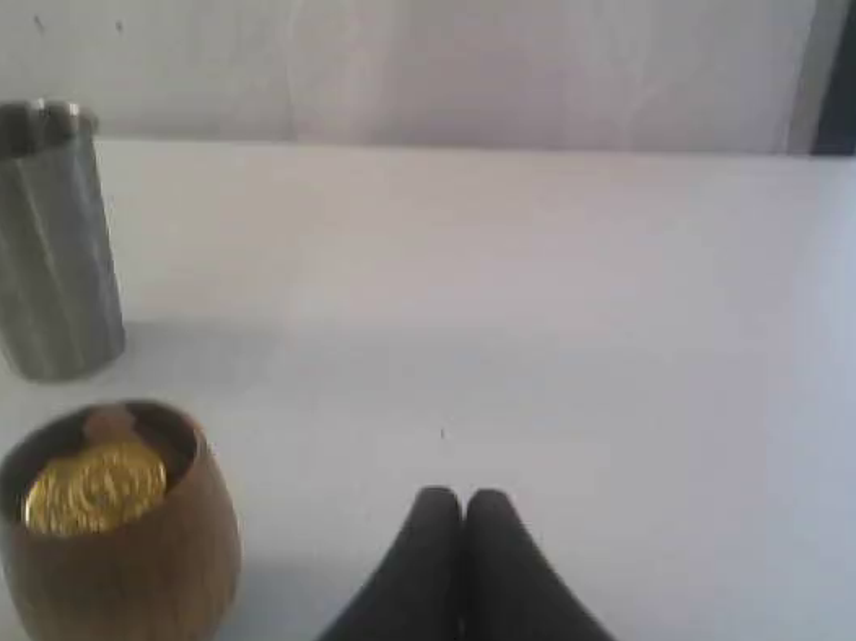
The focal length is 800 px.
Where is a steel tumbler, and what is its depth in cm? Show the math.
Pixel: (28, 238)
Opposite edges: (5, 103), (43, 380)
Span in pixels = √((43 - 5)² + (380 - 103)²) = 280 px
Actual span ≈ 14.5 cm
Depth = focal length × actual span / span in pixels = 800 × 14.5 / 280 = 41.4 cm
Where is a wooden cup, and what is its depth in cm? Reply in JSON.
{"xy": [116, 540], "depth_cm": 24.1}
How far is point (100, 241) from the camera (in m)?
0.424
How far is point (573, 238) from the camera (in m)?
0.546
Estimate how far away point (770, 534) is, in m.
0.318
